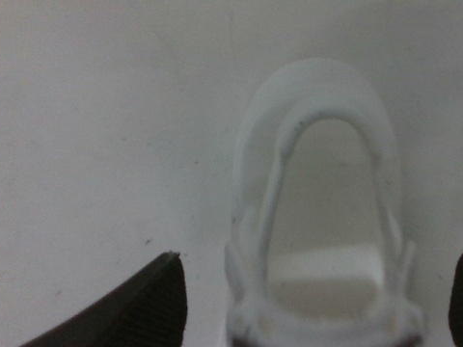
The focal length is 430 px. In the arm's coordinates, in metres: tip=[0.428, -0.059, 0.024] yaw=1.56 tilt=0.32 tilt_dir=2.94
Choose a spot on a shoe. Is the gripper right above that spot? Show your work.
Shoe: at (317, 201)
Spot straight below the gripper: (306, 269)
Error right in the image ≈ 0.004 m
Error up in the image ≈ 0.023 m
Image right, in the arm's axes = (cos(yaw), sin(yaw)) = (cos(1.56), sin(1.56)) = (0.011, 1.000)
Image up, in the arm's axes = (-sin(yaw), cos(yaw)) = (-1.000, 0.011)
Move = error right × image right + error up × image up = 0.004 × (0.011, 1.000) + 0.023 × (-1.000, 0.011) = (-0.023, 0.004) m
Target = tip + move = (0.428, -0.059) + (-0.023, 0.004) = (0.405, -0.055) m
Distance to move = √((-0.023)² + 0.004²) = 0.023 m
Lined up (within 0.02 m)? 0.023 ≥ 0.02, so no
